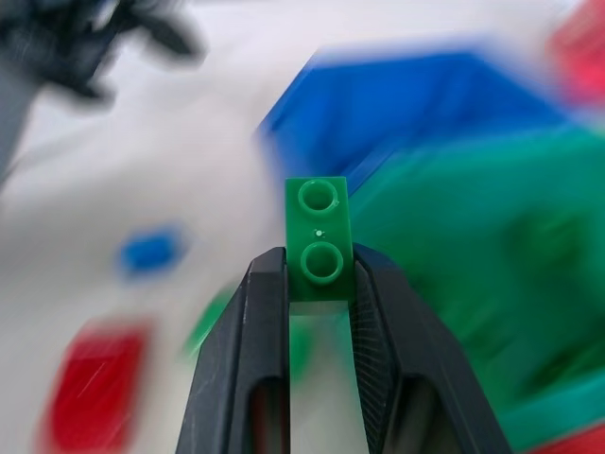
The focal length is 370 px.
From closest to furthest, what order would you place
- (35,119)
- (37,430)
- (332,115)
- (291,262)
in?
(291,262)
(37,430)
(332,115)
(35,119)

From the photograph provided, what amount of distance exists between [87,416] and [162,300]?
7.2 centimetres

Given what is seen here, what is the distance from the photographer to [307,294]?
0.086 metres

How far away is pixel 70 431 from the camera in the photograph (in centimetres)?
15.5

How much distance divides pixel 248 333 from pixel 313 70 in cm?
22.2

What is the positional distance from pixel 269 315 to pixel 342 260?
27mm

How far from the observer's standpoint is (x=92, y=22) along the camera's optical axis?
213 mm

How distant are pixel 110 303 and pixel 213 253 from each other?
67 mm

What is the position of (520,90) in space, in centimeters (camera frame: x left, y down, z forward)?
(-14.6, -8.9, 24.3)

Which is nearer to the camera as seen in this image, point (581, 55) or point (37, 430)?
point (37, 430)

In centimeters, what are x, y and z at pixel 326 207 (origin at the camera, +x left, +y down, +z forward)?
(-0.7, -0.5, 9.7)

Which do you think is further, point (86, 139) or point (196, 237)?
point (86, 139)

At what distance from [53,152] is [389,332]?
0.343 meters

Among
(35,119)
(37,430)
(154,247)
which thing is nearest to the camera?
(37,430)

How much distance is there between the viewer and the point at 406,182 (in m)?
0.175

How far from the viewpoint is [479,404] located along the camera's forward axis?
0.180 feet

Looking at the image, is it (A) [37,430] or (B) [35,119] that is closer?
(A) [37,430]

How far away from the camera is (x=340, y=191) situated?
97 millimetres

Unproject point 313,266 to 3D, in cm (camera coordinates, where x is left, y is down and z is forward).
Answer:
(-0.4, 1.0, 8.9)

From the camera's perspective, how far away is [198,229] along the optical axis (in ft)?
0.838

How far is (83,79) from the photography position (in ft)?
0.714

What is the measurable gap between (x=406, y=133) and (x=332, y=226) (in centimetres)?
24.2

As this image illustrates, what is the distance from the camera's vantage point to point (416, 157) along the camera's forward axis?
0.574 ft
